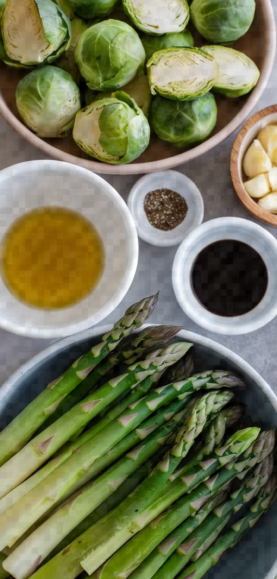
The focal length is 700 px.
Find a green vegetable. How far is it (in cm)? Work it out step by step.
Pixel: (112, 129)
Opposite edges: (73, 127), (149, 132)
Size in pixels = √((149 - 73)² + (132 - 127)²) = 76 px
Real size ≈ 4.2 cm
Distance from the camera = focal length · real size / size in pixels = 700 · 4.2 / 76 = 38.7 cm
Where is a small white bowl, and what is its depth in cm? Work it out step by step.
Pixel: (175, 186)
Opposite edges: (159, 245), (171, 170)
Size in pixels = √((171 - 159)² + (245 - 170)²) = 76 px
Real size ≈ 4.8 cm
Distance from the camera = focal length · real size / size in pixels = 700 · 4.8 / 76 = 44.2 cm
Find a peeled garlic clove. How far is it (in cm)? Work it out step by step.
Pixel: (256, 160)
Opposite edges: (255, 176), (257, 139)
Size in pixels = √((257 - 255)² + (176 - 139)²) = 37 px
Real size ≈ 2.3 cm
Distance from the camera = focal length · real size / size in pixels = 700 · 2.3 / 37 = 43.5 cm
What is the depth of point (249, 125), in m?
0.410
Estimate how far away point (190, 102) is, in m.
0.400
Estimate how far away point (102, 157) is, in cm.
39.6
